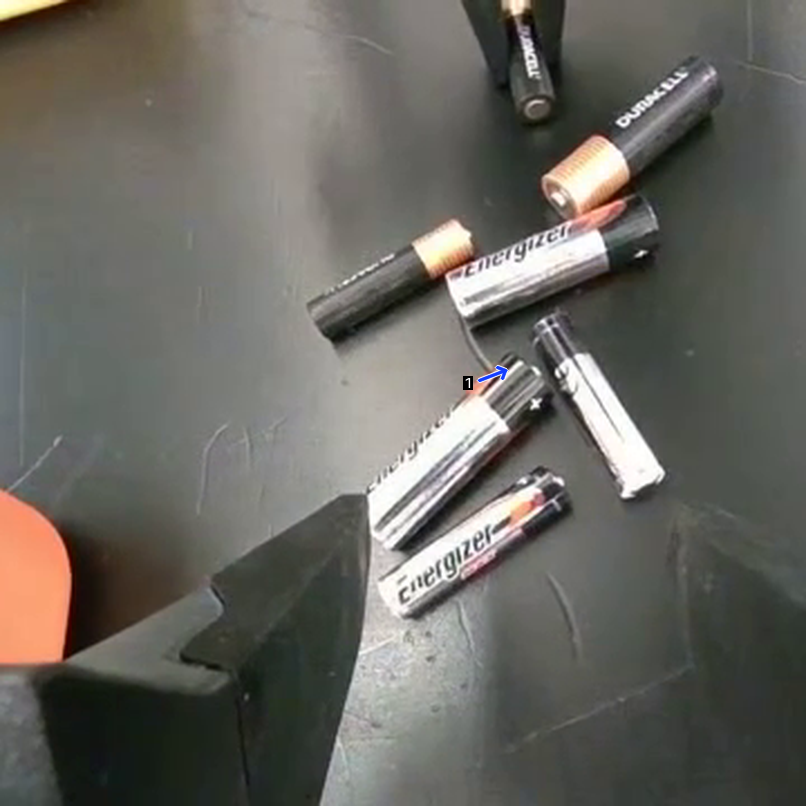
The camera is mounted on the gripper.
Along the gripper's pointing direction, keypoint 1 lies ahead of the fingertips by 6.1 centimeters.
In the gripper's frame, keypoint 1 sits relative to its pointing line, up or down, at 0.9 centimeters up.
